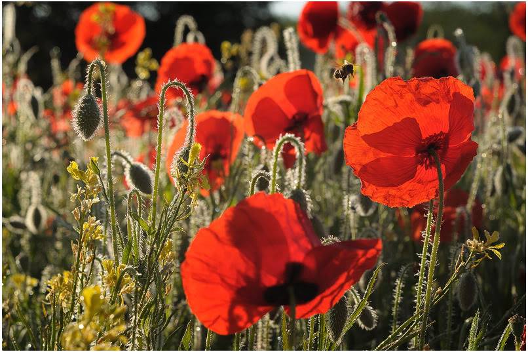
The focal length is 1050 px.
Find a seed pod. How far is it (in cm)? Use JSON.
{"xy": [86, 117], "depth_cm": 45.3}
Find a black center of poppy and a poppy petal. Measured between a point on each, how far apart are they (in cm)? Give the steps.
Black center of poppy: pixel (289, 285), depth ≈ 38.7 cm
Poppy petal: pixel (336, 271), depth ≈ 38.2 cm
Offset across the image ≈ 1.8 cm
Depth offset = 38.7 - 38.2 = 0.5 cm
Total distance = sqrt(offset across the image^2 + depth offset^2) = sqrt(1.8^2 + 0.5^2) = 1.9 cm
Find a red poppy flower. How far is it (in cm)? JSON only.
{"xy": [268, 265], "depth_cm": 38.1}
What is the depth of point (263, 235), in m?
0.378
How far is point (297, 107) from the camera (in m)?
0.579
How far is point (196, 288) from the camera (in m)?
0.384
